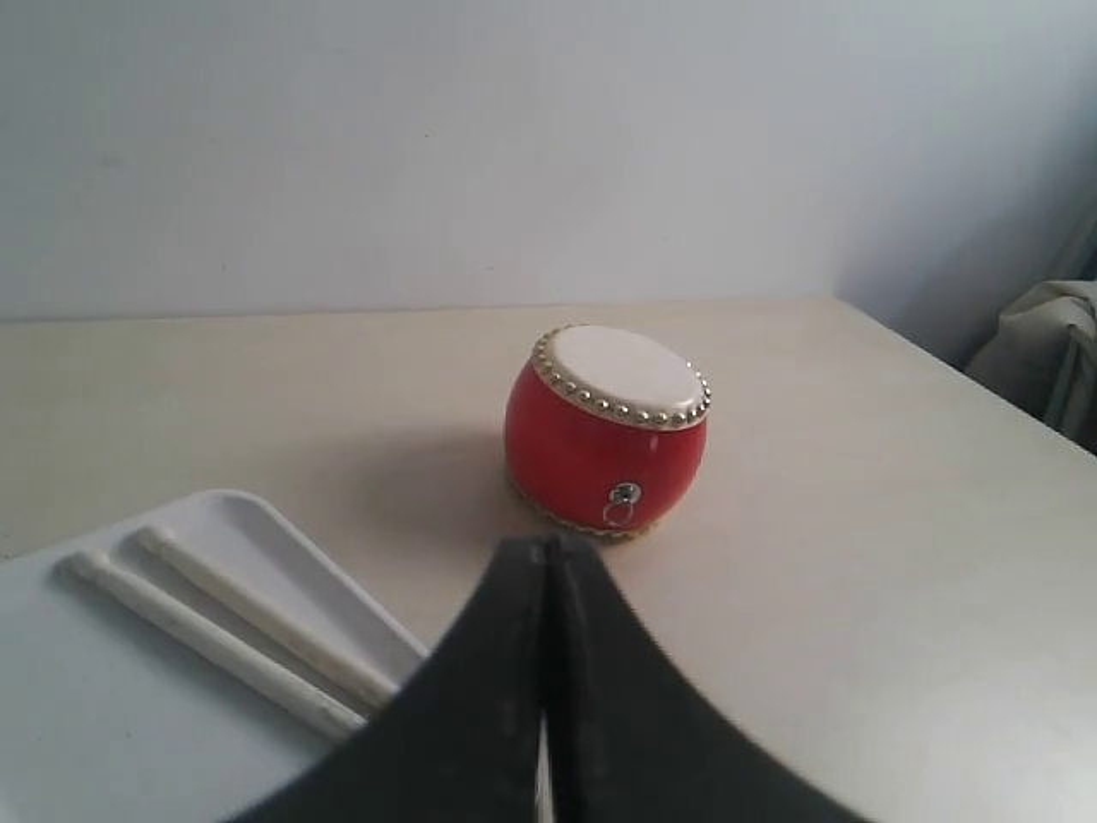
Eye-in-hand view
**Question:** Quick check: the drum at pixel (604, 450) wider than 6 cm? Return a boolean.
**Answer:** True

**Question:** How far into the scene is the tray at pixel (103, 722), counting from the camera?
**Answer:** 36.6 cm

